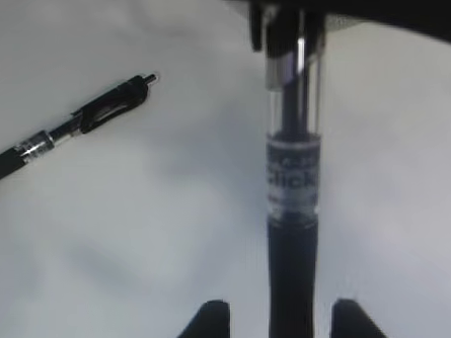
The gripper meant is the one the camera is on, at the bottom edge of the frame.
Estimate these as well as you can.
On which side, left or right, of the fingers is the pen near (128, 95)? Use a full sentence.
In the photo, the pen near (128, 95) is found to the left of the gripper.
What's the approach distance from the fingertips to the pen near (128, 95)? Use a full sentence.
Looking down the gripper's axis, the fingertips are behind the pen near (128, 95) by 204 millimetres.
